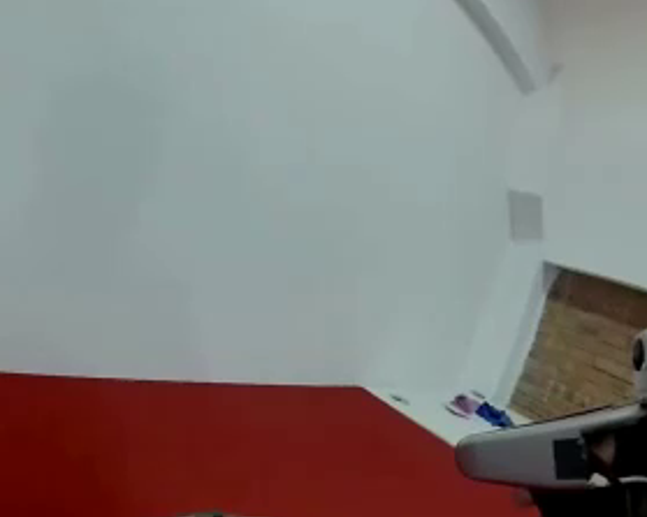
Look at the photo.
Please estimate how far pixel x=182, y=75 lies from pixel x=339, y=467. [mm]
774 millimeters

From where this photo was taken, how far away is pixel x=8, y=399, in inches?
14.3 inches

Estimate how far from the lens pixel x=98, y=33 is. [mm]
508 millimeters

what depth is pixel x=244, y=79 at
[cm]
70.4 centimeters

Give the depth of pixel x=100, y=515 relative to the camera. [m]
0.253 meters

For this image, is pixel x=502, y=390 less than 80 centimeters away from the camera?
No

